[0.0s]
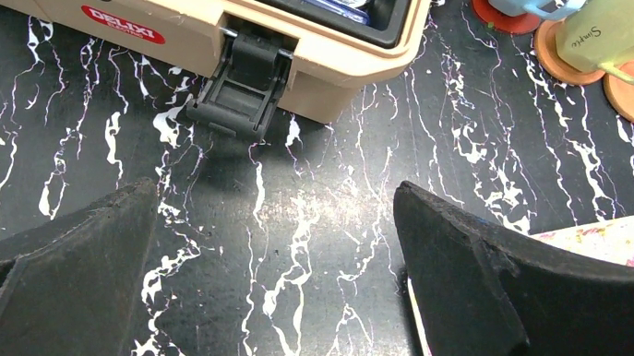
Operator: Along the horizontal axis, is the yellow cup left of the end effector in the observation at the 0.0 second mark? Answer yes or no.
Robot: No
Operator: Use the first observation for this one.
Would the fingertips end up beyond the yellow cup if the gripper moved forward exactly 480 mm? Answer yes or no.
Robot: Yes
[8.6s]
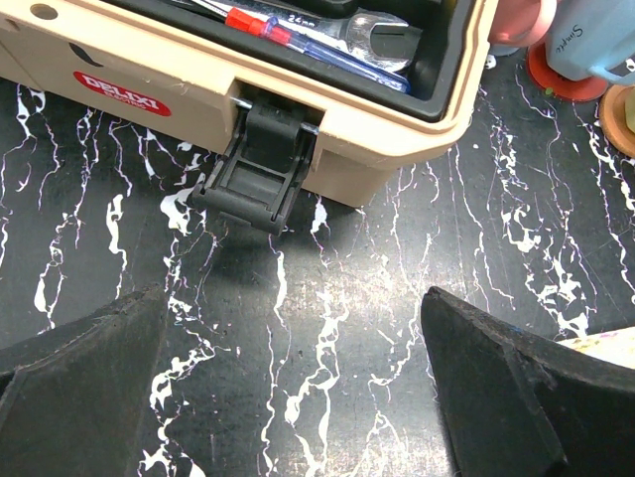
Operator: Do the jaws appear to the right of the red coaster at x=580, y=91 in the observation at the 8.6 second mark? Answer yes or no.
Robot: No
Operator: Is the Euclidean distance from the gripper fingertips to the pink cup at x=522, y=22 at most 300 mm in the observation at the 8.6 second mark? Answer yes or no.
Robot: No
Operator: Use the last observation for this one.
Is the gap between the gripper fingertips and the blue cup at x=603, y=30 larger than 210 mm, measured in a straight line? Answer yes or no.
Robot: Yes
